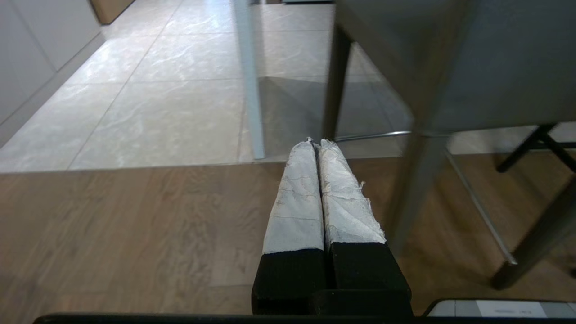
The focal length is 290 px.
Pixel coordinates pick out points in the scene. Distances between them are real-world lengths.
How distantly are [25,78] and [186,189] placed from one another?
925 mm

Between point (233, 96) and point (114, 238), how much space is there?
766 millimetres

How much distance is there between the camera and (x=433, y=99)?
30.1 centimetres

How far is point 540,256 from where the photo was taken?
0.61 m

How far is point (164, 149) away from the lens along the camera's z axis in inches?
42.77

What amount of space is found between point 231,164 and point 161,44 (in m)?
1.16

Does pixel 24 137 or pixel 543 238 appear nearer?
pixel 543 238

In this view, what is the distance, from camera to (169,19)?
80.84 inches

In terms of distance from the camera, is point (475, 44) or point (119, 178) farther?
point (119, 178)

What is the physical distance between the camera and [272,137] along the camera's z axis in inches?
44.52

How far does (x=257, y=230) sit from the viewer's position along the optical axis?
85.1cm

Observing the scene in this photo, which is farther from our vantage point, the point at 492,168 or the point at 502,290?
the point at 492,168

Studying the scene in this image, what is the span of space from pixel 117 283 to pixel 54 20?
1.36 meters

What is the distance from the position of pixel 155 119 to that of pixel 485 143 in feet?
4.29

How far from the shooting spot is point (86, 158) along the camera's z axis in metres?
1.06

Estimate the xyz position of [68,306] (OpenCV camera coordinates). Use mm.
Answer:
(-536, 346, 707)

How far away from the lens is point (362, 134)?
3.755 ft

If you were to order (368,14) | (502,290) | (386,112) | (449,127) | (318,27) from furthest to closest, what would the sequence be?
1. (318,27)
2. (386,112)
3. (502,290)
4. (368,14)
5. (449,127)

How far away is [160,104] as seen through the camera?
1.29m

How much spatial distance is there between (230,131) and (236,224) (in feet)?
1.43

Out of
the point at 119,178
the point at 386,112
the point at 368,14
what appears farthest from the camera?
the point at 386,112

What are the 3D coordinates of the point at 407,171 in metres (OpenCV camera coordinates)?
(0.158, 0.008, 0.388)

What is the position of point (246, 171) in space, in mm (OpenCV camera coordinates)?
(-141, 21, 1011)
